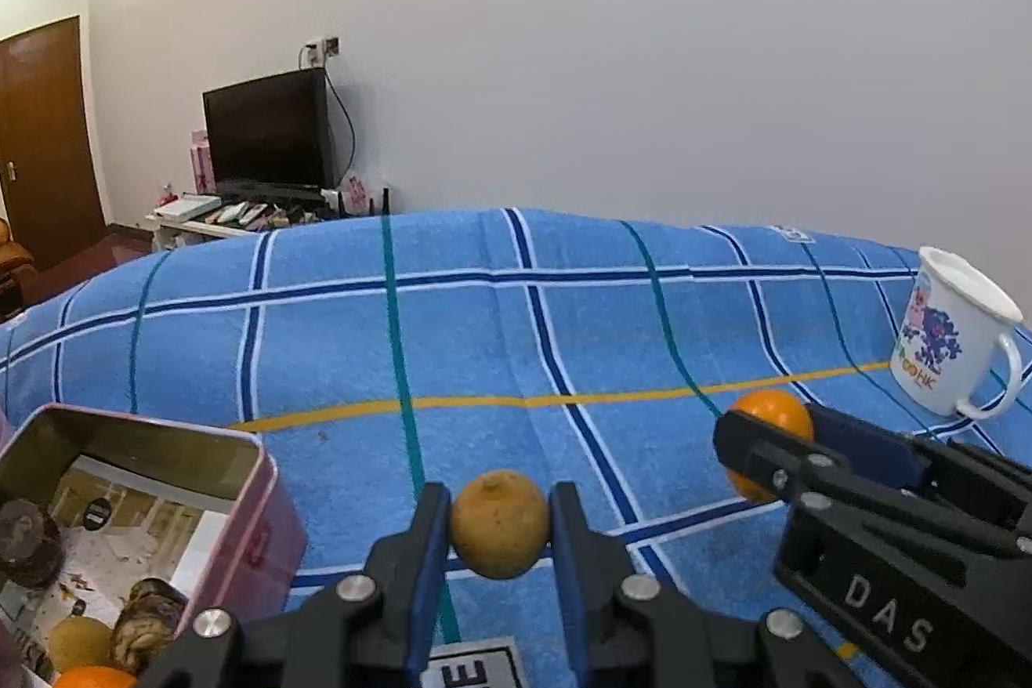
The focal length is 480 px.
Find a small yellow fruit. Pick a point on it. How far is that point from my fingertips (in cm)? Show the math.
Where the fingertips would meet: pixel (498, 501), depth ≈ 13.1 cm
Small yellow fruit: pixel (501, 528), depth ≈ 10.4 cm
Ahead = object depth − fingertip depth = 10.4 − 13.1 = -2.7 cm
Right of the fingertips ≈ 0.1 cm
Down from the fingertips ≈ -0.1 cm
Straight-line distance = √(ahead² + right² + down²) = √((-2.7)² + 0.1² + (-0.1)²) = 2.7 cm
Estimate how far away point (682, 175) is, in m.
1.082
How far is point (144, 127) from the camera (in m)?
2.043
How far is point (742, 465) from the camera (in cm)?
13.1
